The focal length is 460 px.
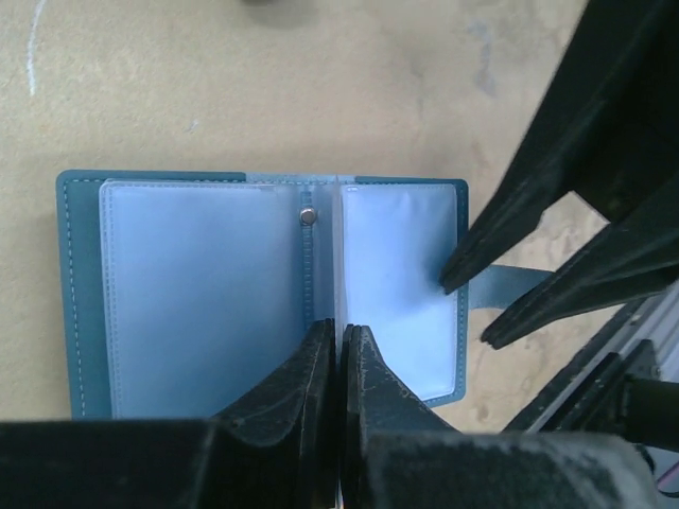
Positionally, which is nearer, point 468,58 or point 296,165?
point 296,165

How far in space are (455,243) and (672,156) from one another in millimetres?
83

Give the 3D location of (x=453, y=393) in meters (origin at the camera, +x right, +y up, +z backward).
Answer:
(0.051, -0.063, -0.202)

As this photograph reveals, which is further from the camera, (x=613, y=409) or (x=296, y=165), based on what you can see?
(x=613, y=409)

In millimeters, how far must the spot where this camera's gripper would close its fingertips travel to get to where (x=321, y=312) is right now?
26

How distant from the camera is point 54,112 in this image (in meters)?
0.168

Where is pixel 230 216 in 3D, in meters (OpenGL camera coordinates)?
(-0.037, 0.013, -0.160)

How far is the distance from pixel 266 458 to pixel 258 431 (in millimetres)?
26

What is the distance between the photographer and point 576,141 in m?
0.149

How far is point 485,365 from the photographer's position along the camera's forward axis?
31.7 cm

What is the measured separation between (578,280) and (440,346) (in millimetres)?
70

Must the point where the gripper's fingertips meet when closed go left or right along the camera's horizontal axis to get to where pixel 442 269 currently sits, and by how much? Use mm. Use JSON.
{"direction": "right", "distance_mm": 41}

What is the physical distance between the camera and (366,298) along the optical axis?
0.181 metres

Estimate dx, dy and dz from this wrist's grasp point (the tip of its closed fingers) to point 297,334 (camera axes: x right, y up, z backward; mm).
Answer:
(-17, -5, -24)

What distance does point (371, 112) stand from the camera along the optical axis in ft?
0.867

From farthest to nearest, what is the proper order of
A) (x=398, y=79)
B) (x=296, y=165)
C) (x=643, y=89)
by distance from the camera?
(x=398, y=79), (x=296, y=165), (x=643, y=89)

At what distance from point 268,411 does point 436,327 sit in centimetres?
13.1

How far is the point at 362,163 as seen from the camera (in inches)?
10.13

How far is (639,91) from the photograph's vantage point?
143mm

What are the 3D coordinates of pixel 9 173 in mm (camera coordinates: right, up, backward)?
(-111, 27, -159)

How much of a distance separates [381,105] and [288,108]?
2.61 inches

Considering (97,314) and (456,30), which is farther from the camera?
(456,30)

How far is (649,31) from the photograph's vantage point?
13.0 cm

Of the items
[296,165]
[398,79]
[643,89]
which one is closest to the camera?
[643,89]

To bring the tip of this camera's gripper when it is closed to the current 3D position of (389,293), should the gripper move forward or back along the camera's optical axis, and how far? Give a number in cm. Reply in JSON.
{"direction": "forward", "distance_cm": 3.7}

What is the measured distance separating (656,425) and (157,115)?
0.467 meters

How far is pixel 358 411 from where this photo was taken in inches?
3.03
